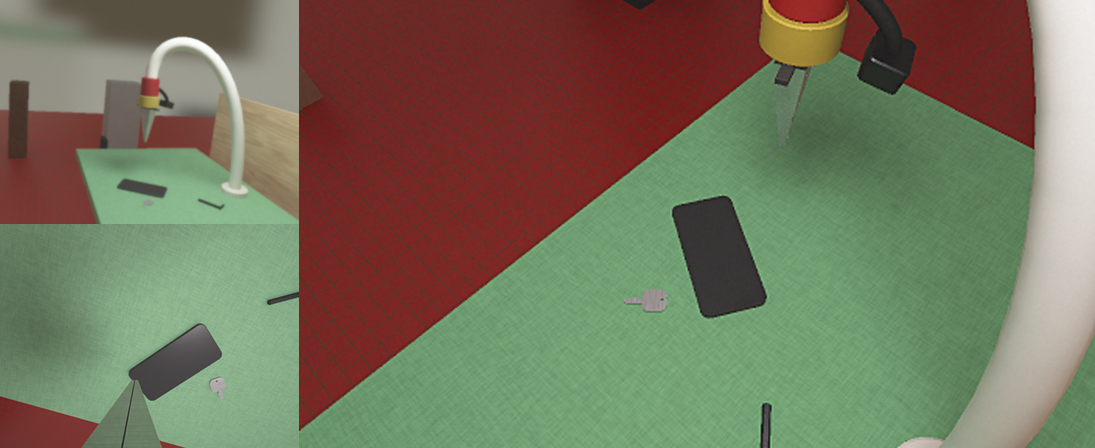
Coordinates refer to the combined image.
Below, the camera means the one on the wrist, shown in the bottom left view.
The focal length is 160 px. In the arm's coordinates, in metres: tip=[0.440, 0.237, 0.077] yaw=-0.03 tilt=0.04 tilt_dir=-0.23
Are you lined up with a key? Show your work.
Key: at (218, 385)
Where the gripper would land: (138, 338)
Error right in the picture ≈ 0.149 m
Error up in the picture ≈ -0.092 m
Picture right, in the arm's axes = (cos(yaw), sin(yaw)) = (cos(-0.03), sin(-0.03)) = (1.000, -0.030)
Picture up, in the arm's axes = (-sin(yaw), cos(yaw)) = (0.030, 1.000)
Move = error right × picture right + error up × picture up = 0.149 × (1.000, -0.030) + (-0.092) × (0.030, 1.000) = (0.146, -0.096) m
Target = tip + move = (0.440, 0.237) + (0.146, -0.096) = (0.586, 0.141) m
Distance to move = √(0.146² + (-0.096)²) = 0.175 m
Lined up (within 0.02 m)? 0.175 ≥ 0.02, so no
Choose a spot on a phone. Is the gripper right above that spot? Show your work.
Phone: at (176, 362)
Where the gripper would land: (138, 338)
Error right in the picture ≈ 0.066 m
Error up in the picture ≈ -0.041 m
Picture right, in the arm's axes = (cos(yaw), sin(yaw)) = (cos(-0.03), sin(-0.03)) = (1.000, -0.030)
Picture up, in the arm's axes = (-sin(yaw), cos(yaw)) = (0.030, 1.000)
Move = error right × picture right + error up × picture up = 0.066 × (1.000, -0.030) + (-0.041) × (0.030, 1.000) = (0.065, -0.043) m
Target = tip + move = (0.440, 0.237) + (0.065, -0.043) = (0.505, 0.194) m
Distance to move = √(0.065² + (-0.043)²) = 0.078 m
Lined up (within 0.02 m)? 0.078 ≥ 0.02, so no
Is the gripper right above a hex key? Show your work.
Hex key: at (283, 298)
Where the gripper would land: (138, 338)
Error right in the picture ≈ 0.236 m
Error up in the picture ≈ 0.069 m
Picture right, in the arm's axes = (cos(yaw), sin(yaw)) = (cos(-0.03), sin(-0.03)) = (1.000, -0.030)
Picture up, in the arm's axes = (-sin(yaw), cos(yaw)) = (0.030, 1.000)
Move = error right × picture right + error up × picture up = 0.236 × (1.000, -0.030) + 0.069 × (0.030, 1.000) = (0.238, 0.062) m
Target = tip + move = (0.440, 0.237) + (0.238, 0.062) = (0.678, 0.299) m
Distance to move = √(0.238² + 0.062²) = 0.246 m
Lined up (within 0.02 m)? 0.246 ≥ 0.02, so no
